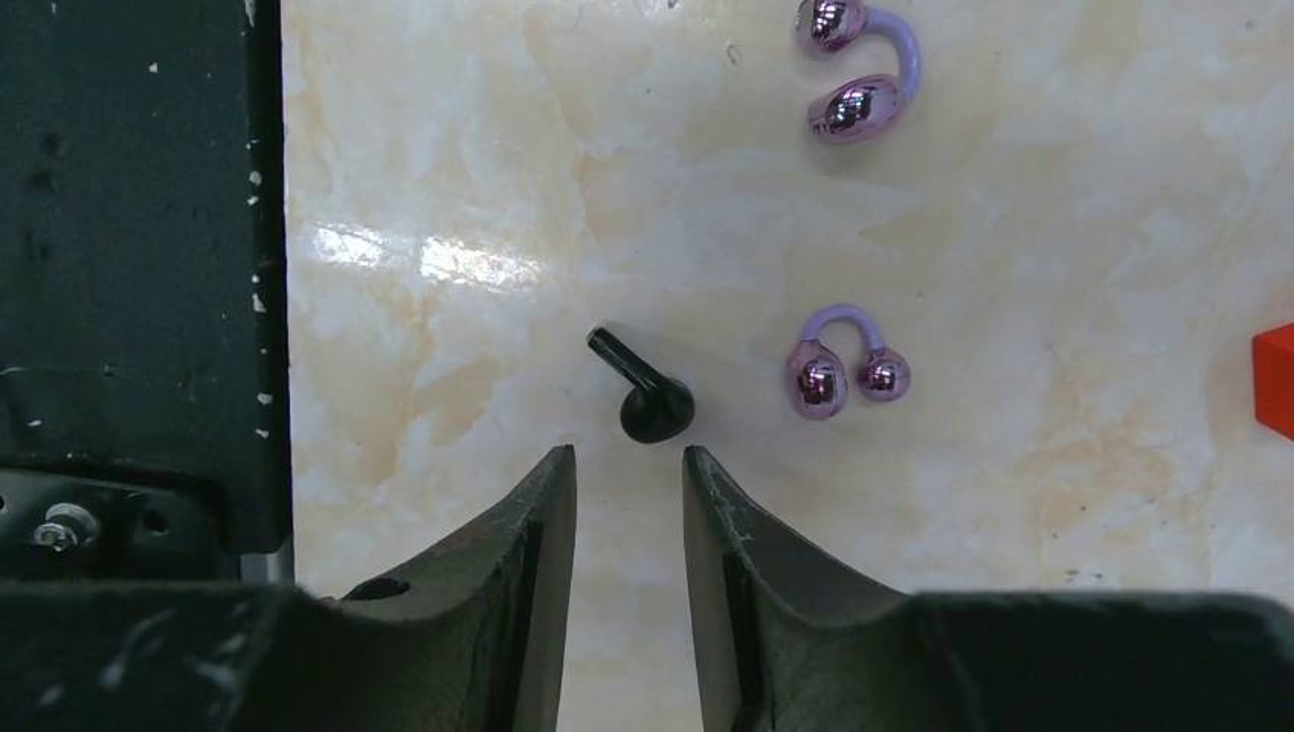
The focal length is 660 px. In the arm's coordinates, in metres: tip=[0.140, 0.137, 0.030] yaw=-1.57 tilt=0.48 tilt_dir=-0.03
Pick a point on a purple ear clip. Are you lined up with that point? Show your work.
Purple ear clip: pixel (815, 369)
Spot straight below the gripper: (630, 433)
Gap right in the image ≈ 0.042 m
Gap up in the image ≈ 0.019 m
Image right, in the arm's axes = (cos(yaw), sin(yaw)) = (cos(-1.57), sin(-1.57)) = (0.001, -1.000)
Image up, in the arm's axes = (-sin(yaw), cos(yaw)) = (1.000, 0.001)
Move = gap right × image right + gap up × image up = 0.042 × (0.001, -1.000) + 0.019 × (1.000, 0.001) = (0.019, -0.042) m
New position = tip + move = (0.140, 0.137) + (0.019, -0.042) = (0.159, 0.095) m
Length of the move = √(0.019² + (-0.042)²) = 0.046 m
Lined up (within 0.02 m)? 0.046 ≥ 0.02, so no
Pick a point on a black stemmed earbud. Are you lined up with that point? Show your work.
Black stemmed earbud: pixel (658, 410)
Spot straight below the gripper: (630, 433)
Gap right in the image ≈ 0.007 m
Gap up in the image ≈ 0.006 m
Image right, in the arm's axes = (cos(yaw), sin(yaw)) = (cos(-1.57), sin(-1.57)) = (0.001, -1.000)
Image up, in the arm's axes = (-sin(yaw), cos(yaw)) = (1.000, 0.001)
Move = gap right × image right + gap up × image up = 0.007 × (0.001, -1.000) + 0.006 × (1.000, 0.001) = (0.006, -0.007) m
New position = tip + move = (0.140, 0.137) + (0.006, -0.007) = (0.146, 0.130) m
Length of the move = √(0.006² + (-0.007)²) = 0.009 m
Lined up (within 0.02 m)? 0.009 < 0.02, so yes
